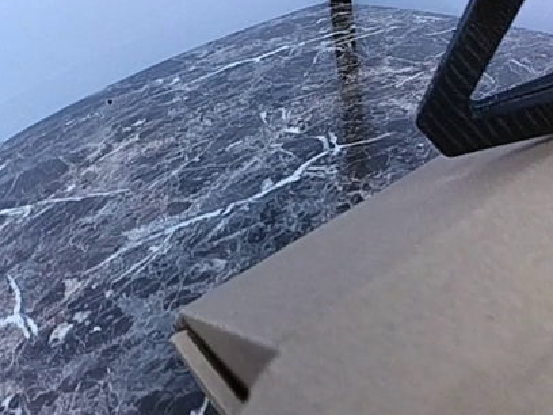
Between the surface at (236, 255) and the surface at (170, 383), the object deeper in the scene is the surface at (236, 255).
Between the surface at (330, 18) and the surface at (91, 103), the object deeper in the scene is the surface at (330, 18).
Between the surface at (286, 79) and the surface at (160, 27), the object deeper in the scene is the surface at (160, 27).
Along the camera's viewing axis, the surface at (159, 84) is 20 inches out.
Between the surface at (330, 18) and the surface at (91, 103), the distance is 14 inches.
